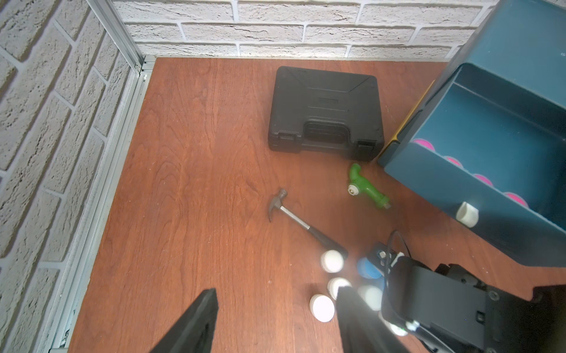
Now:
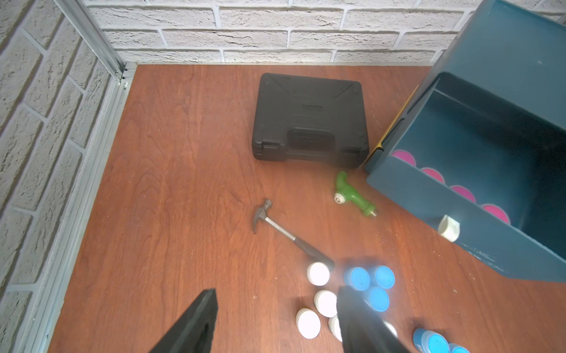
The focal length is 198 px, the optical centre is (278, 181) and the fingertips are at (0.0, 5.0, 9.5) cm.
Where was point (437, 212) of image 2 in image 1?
[456, 199]
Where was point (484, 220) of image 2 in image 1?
[504, 206]
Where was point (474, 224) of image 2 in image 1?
[493, 210]
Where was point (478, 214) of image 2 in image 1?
[498, 200]
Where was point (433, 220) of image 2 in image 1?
[451, 208]
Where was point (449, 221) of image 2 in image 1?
[468, 208]
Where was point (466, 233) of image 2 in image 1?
[484, 219]
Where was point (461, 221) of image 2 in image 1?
[480, 207]
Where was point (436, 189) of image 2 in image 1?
[457, 176]
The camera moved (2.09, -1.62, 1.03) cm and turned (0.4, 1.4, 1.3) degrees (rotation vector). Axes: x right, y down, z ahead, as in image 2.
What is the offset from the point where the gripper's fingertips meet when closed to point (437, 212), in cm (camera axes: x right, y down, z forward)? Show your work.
Match in image 1: (456, 199)
Lens distortion: small
Without the rotation = (456, 199) rotated by (-0.4, -1.4, -1.3) degrees = (448, 196)
Disparity in y = 196 - 212 = -16 px
Pixels from centre = 196 - 181 = 15 px
Depth = (focal length * move down - pixels from centre * move ahead) / disparity = (198 * (-1.62) - 15 * 1.03) / (-16) = (-320.76 - 15.45) / (-16) = -336.21 / (-16) = 21.0 cm
Right of the camera ≈ 16.9 cm
Down from the camera ≈ 3.1 cm
From the fingertips = (right, down, depth) - fingertips = (16.9, 3.1, 21.0) - (0.0, 5.0, 9.5) = (16.9, -1.9, 11.5) cm
Between the fingers? no
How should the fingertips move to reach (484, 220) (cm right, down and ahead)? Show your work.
Match in image 1: (504, 206)
Lens distortion: small
Without the rotation = (504, 206) rotated by (-0.4, -1.4, -1.3) degrees = (494, 202)
Disparity in y = 202 - 220 = -18 px
Pixels from centre = 202 - 181 = 21 px
Depth = (focal length * move down - pixels from centre * move ahead) / disparity = (198 * (-1.62) - 21 * 1.03) / (-18) = (-320.76 - 21.63) / (-18) = -342.39 / (-18) = 19.0 cm
Right of the camera ≈ 19.8 cm
Down from the camera ≈ 3.5 cm
From the fingertips = (right, down, depth) - fingertips = (19.8, 3.5, 19.0) - (0.0, 5.0, 9.5) = (19.8, -1.5, 9.5) cm
Between the fingers? no
